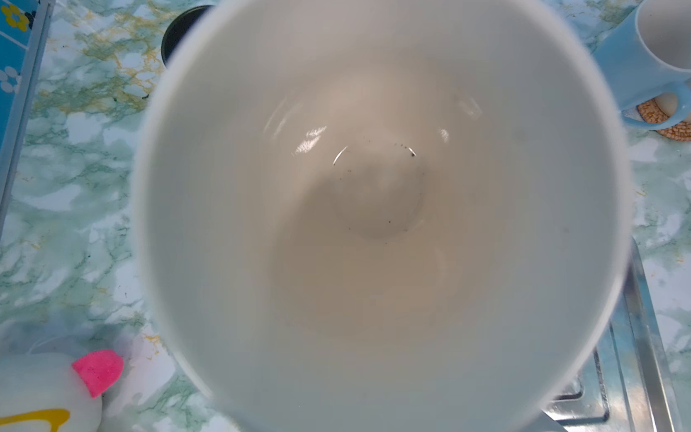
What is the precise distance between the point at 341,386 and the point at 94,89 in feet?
1.60

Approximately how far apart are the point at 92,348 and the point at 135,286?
7.1cm

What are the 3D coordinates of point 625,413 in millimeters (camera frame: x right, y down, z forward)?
(291, 193, 274)

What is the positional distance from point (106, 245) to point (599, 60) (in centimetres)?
58.9

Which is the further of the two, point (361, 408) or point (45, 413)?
point (45, 413)

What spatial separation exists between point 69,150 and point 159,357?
262 mm

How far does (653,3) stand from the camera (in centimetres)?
23.5

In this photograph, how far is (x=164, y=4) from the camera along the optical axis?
0.40 m

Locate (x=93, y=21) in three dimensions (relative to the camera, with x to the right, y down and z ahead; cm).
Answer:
(-34.2, -24.9, 40.0)

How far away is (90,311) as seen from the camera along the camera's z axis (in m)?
0.34

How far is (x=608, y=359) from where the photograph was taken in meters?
0.28

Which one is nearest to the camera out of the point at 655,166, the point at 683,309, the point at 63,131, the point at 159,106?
the point at 159,106

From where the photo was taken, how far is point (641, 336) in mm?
281

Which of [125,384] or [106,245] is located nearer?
[125,384]

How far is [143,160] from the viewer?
5.2 cm

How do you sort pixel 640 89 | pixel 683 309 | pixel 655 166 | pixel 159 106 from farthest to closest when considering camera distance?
pixel 655 166 → pixel 683 309 → pixel 640 89 → pixel 159 106

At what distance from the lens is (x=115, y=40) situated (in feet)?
1.29

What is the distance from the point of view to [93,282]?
34.5cm

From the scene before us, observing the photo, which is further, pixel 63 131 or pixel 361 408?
pixel 63 131

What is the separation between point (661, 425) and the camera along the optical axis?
0.27 meters

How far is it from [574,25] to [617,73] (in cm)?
14.8

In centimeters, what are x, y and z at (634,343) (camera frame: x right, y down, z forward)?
(31.6, 13.1, 28.3)

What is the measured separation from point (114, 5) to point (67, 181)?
0.24 m
